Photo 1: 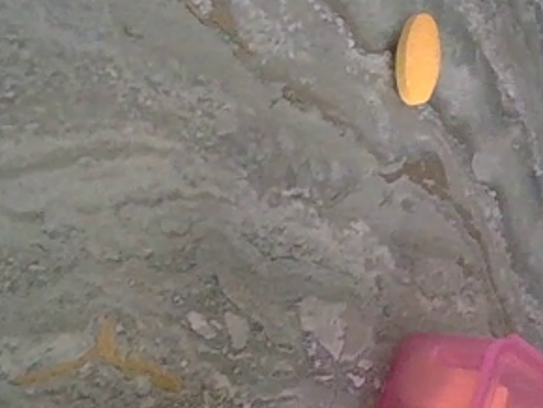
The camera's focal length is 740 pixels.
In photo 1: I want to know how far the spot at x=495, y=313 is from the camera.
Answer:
The camera depth at the spot at x=495, y=313 is 13.7 centimeters.
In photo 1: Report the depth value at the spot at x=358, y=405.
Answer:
Seen from the camera, the spot at x=358, y=405 lies at a depth of 11.8 centimeters.
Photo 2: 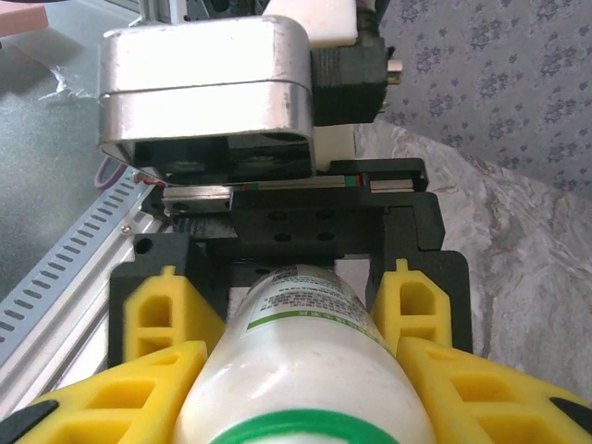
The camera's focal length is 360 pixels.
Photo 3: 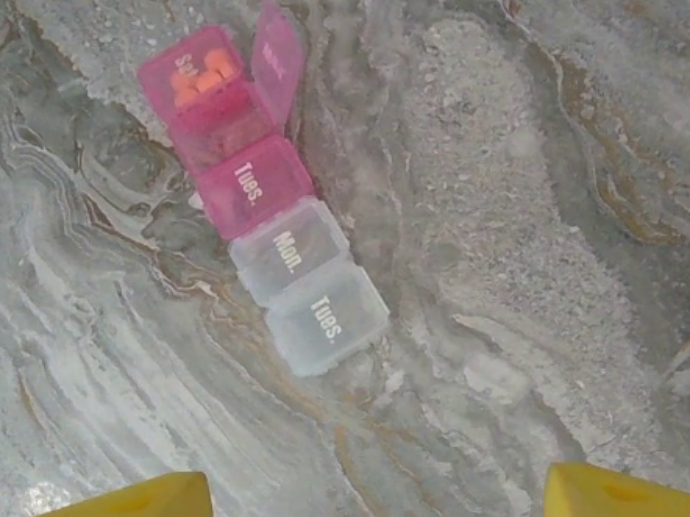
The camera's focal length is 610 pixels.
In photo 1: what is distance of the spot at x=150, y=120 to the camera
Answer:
The z-distance from the camera to the spot at x=150, y=120 is 10.1 centimeters.
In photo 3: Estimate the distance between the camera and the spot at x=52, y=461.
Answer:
The camera is separated from the spot at x=52, y=461 by 24.6 centimeters.
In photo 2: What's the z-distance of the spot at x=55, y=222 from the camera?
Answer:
Judging by eye, the spot at x=55, y=222 is 38.7 centimeters from the camera.
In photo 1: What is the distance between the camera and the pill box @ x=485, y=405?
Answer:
The pill box @ x=485, y=405 appears at a camera distance of 10.3 centimeters.
